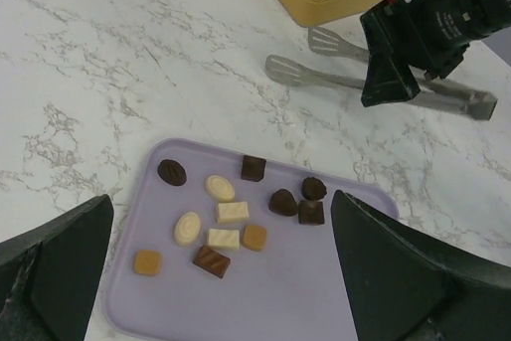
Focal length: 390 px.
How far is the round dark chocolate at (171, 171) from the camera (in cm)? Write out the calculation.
Actual span ≈ 3.4 cm
Endpoints: (159, 166), (186, 179)
Span in the image = sqrt((186 - 159)^2 + (179 - 166)^2) = 30 px
Distance = focal length * actual span / span in the image = 390 * 3.4 / 30 = 44.2 cm
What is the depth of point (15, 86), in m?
0.48
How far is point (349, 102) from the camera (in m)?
0.55
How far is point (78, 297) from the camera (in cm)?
11.4
